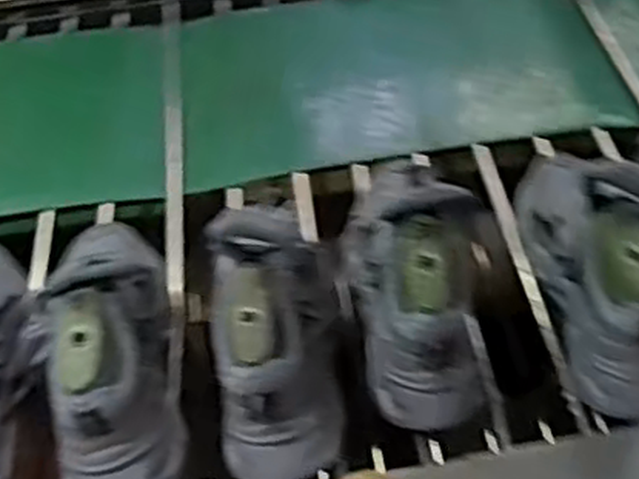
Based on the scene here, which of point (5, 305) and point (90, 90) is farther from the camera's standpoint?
point (90, 90)

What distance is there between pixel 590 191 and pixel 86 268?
17.40 inches

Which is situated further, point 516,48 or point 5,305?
point 516,48

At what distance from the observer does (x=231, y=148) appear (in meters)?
1.094

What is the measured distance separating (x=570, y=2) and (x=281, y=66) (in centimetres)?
41.9

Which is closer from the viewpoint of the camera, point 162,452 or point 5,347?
point 162,452

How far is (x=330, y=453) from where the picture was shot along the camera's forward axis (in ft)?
2.477

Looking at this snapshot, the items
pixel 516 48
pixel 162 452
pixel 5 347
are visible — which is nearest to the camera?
pixel 162 452

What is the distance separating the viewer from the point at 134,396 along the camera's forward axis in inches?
28.31

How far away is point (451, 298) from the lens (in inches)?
28.49

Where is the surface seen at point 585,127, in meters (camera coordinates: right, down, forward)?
(0.321, -0.135, 1.052)

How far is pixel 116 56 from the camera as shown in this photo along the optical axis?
1305mm

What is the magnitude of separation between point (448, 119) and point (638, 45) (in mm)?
373

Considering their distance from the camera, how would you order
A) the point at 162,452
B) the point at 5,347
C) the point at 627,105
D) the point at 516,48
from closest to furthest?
the point at 162,452, the point at 5,347, the point at 627,105, the point at 516,48

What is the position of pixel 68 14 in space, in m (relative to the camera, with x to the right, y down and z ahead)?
(-0.375, -0.338, 1.361)

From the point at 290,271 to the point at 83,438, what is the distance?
0.758 feet

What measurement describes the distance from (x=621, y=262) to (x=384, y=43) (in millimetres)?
628

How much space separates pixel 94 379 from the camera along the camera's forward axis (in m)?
0.693

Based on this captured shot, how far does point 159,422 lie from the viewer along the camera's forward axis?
2.392 ft

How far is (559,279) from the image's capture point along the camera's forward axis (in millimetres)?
838

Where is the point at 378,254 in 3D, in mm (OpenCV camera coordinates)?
(55, 14, 818)

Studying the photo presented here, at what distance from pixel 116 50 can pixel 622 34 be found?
73.3cm

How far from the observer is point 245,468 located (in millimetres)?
751
